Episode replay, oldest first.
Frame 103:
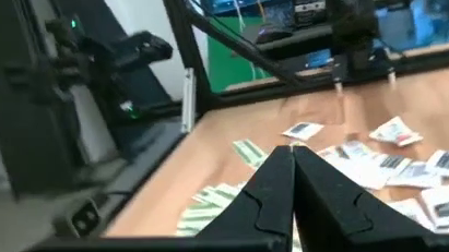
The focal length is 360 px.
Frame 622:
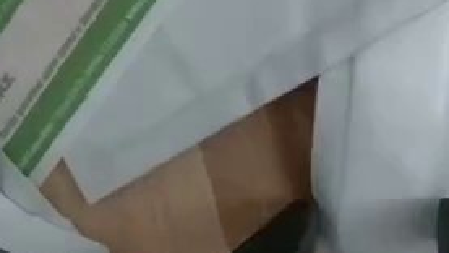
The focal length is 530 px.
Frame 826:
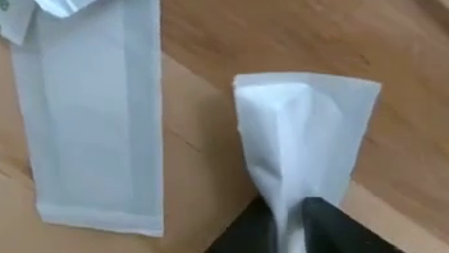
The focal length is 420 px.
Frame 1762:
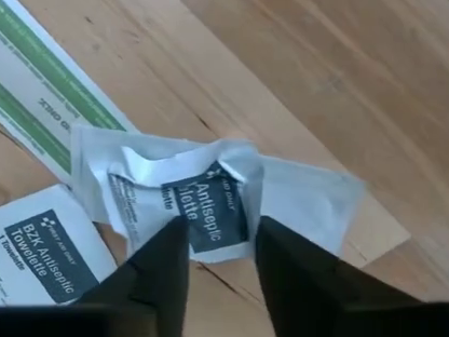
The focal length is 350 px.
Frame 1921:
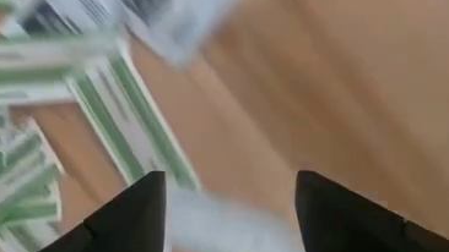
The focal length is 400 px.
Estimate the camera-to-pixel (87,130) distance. 203 mm
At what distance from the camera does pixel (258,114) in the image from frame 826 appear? 95 mm
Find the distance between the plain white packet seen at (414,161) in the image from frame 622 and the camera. 98 mm
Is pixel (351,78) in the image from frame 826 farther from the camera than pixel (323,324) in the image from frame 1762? yes
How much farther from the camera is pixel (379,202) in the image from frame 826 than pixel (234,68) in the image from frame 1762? 24 mm
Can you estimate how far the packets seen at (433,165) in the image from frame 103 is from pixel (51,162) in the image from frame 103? 2755 mm
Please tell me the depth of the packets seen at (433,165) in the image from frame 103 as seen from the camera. 389 mm
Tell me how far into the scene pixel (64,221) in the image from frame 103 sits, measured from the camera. 446 mm
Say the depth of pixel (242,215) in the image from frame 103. 66 mm
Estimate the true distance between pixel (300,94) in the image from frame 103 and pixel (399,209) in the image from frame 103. 431 mm
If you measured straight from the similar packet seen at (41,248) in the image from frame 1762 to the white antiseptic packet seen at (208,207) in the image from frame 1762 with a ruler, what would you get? 68 mm
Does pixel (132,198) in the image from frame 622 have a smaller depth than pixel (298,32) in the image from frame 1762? no
